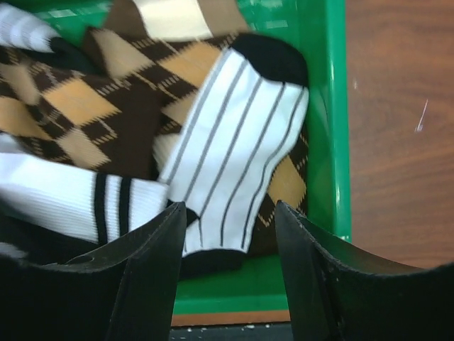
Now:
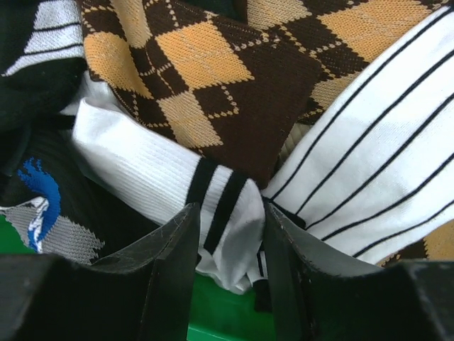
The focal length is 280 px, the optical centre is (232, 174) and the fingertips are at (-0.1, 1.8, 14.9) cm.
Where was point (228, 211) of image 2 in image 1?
[126, 209]
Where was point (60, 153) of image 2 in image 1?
out of view
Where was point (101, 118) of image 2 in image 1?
[8, 161]
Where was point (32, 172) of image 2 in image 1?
out of view
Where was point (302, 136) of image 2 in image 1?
[171, 145]
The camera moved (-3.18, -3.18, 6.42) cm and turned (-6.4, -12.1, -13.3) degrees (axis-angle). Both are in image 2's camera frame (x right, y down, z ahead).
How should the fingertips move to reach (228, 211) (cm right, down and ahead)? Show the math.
Same point in image 1: (126, 209)
Lens distortion: small
Corrected for the turn = (126, 209) rotated by (6.4, 12.1, 13.3) degrees = (188, 159)
Parallax in y = 159 − 211 = -52 px
Pixels from centre = 159 − 174 = -15 px
Depth = (focal length × move down − pixels from centre × move ahead) ÷ parallax = (280 × (-3.18) − (-15) × 6.42) ÷ (-52) = (-890.4 − (-96.3)) ÷ (-52) = -794.1 ÷ (-52) = 15.3 cm
Right of the camera = (x − centre x) × depth ÷ focal length = (228 − 232) × 15.3 ÷ 280 = -0.2 cm
Down from the camera = (y − centre y) × depth ÷ focal length = (211 − 174) × 15.3 ÷ 280 = 2.0 cm
Offset = (right, down, depth) − fingertips = (-0.2, 2.0, 15.3) − (-0.1, 1.8, 14.9) = (-0.1, 0.2, 0.4) cm
If I closed now, would that point be between the fingertips? yes
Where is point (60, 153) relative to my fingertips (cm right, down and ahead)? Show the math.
Same point in image 1: out of view, so can't triangulate
Depth ≈ 14.7 cm
Right of the camera = (x − centre x) × depth ÷ focal length = (60 − 232) × 14.7 ÷ 280 = -9.0 cm
Down from the camera = (y − centre y) × depth ÷ focal length = (153 − 174) × 14.7 ÷ 280 = -1.1 cm
Offset = (right, down, depth) − fingertips = (-9.0, -1.1, 14.7) − (-0.1, 1.8, 14.9) = (-8.9, -2.9, -0.2) cm
If I closed now, would that point be between the fingertips? no
